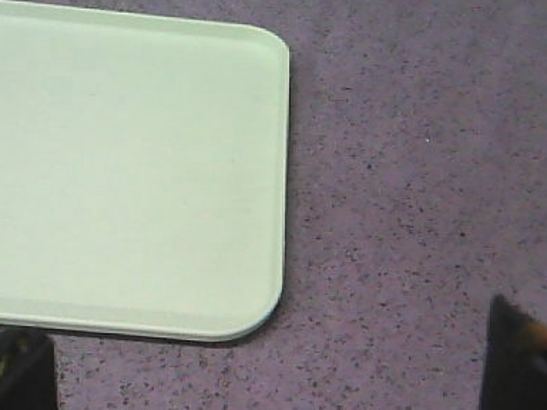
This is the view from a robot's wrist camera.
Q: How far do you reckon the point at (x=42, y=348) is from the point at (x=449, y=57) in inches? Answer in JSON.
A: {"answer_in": 18.1}
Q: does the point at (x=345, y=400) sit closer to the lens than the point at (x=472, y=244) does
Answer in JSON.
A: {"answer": true}
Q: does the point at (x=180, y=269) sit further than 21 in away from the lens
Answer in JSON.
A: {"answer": false}
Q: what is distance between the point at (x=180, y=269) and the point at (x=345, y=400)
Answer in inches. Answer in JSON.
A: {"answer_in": 4.1}
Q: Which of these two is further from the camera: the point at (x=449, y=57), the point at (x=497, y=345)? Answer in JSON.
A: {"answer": "point at (x=449, y=57)"}
